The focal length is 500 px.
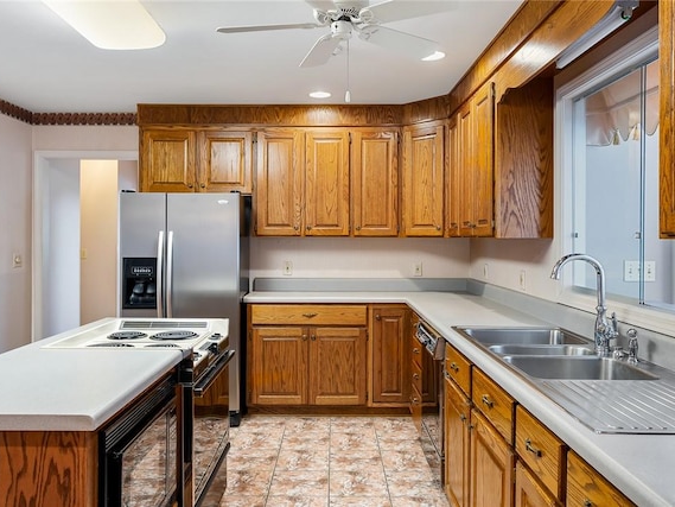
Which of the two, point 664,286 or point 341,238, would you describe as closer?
point 664,286

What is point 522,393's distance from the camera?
141 centimetres

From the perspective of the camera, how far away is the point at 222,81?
337 cm

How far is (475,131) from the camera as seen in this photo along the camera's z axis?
3045mm

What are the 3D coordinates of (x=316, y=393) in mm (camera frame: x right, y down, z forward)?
(-159, 1049, 3713)

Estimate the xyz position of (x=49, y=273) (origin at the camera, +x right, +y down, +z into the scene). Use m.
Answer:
(-2.62, 0.18, 4.53)

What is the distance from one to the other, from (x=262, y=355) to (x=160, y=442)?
2111 mm

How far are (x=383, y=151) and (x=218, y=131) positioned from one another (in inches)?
52.2

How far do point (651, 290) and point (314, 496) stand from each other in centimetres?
191

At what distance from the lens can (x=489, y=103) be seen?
2752 mm

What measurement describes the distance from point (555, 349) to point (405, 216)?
6.70 ft

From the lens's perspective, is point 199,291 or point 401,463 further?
point 199,291

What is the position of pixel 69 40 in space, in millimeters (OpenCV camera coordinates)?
(-1458, -1155, 2710)

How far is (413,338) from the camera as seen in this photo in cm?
351

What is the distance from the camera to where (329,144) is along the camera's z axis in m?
3.95

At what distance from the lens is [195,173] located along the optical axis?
396 cm

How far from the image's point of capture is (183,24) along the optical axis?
247 centimetres

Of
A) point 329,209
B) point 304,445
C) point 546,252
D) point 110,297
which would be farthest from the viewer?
point 110,297

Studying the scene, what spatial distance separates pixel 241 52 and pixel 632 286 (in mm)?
2399

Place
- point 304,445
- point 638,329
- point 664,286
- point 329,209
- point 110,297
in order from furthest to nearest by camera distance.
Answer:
point 110,297
point 329,209
point 304,445
point 664,286
point 638,329

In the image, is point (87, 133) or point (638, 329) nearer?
point (638, 329)

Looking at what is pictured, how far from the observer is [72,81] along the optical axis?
135 inches

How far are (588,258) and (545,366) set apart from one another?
1.46ft
